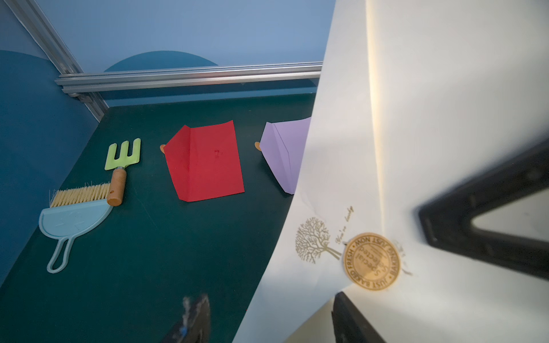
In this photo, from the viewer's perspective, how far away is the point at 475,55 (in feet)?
0.227

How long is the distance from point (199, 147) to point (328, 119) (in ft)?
1.325

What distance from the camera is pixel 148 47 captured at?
464 mm

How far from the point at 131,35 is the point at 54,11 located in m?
0.133

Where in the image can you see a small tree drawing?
(313,239)

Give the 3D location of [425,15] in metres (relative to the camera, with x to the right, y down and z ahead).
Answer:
(0.058, -0.061, 0.073)

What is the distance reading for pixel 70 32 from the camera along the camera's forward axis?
1.386 ft

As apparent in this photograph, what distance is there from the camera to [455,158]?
70mm

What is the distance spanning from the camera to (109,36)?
436mm

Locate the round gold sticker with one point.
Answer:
(371, 261)

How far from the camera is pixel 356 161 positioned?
0.298 ft

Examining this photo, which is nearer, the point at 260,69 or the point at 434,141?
the point at 434,141

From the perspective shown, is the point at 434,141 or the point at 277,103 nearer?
the point at 434,141

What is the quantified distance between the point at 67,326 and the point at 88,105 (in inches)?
19.40

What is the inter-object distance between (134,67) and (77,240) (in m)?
0.404

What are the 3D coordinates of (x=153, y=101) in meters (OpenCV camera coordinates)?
(-0.332, -0.227, 0.545)

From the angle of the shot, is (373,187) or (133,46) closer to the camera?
(373,187)

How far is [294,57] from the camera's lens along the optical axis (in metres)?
0.524

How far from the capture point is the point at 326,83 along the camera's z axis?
9.1 centimetres
